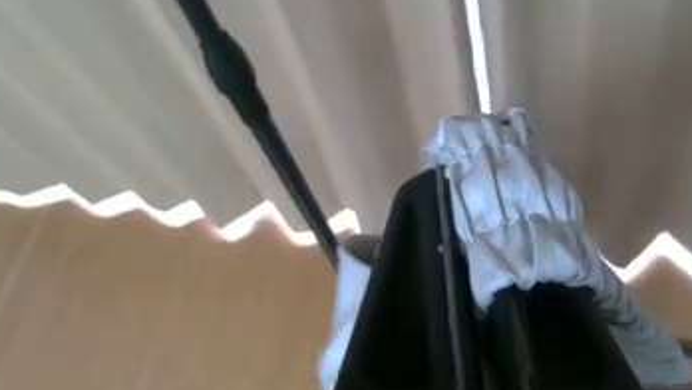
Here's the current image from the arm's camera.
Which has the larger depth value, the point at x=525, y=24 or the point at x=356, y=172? The point at x=356, y=172.
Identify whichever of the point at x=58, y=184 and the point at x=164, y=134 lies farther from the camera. The point at x=58, y=184.
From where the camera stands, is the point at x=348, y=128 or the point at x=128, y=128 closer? The point at x=348, y=128.
